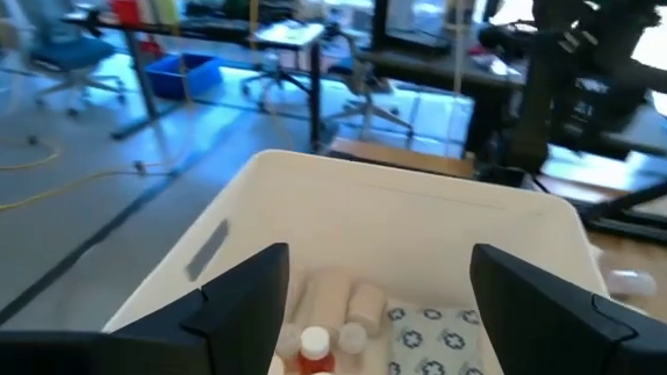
Compare the depth of the white bin at (307,188) and the surface at (55,31); which is closer to the camera?
Answer:
The white bin at (307,188).
Looking at this photo, what's the depth of the surface at (435,117)? (Unit: metres) A rough figure will do.
Answer:
3.0m.
The surface at (42,96) — depth? (Unit: metres) A rough figure will do.
Answer:
3.1m.
Based on this photo, what's the distance between the blister pack at (431,345) and the surface at (42,96)? (Unit: metres) A rough figure will do.
Answer:
3.7m.
For this image, determine the depth of the surface at (130,193). (Unit: metres) A rough figure will do.
Answer:
2.1m.
The blister pack at (431,345) — depth? (Unit: metres) A rough figure will do.
Answer:
0.5m.
If I'm looking through this camera, how far away is the surface at (47,51)? (Unit: metres) A rough figure will do.
Answer:
2.8m.
At what distance from the camera does the surface at (91,92) appear? (Unit: metres) A rough figure will do.
Answer:
3.2m.
